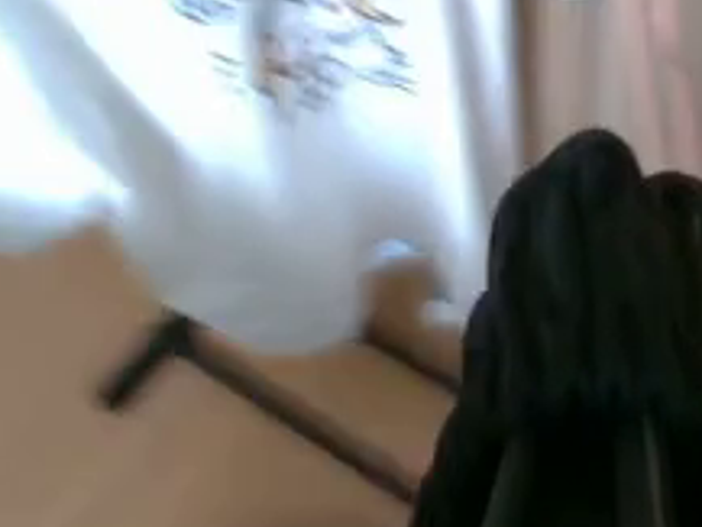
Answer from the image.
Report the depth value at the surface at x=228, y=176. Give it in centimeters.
90.9 cm from the camera.

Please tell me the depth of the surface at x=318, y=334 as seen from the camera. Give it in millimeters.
I'd say 1155 mm.

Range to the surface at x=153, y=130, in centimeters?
It's about 84.9 cm away.

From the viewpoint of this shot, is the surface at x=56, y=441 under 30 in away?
No

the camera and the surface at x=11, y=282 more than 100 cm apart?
Yes

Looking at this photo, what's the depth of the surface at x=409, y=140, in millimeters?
About 995 mm from the camera.

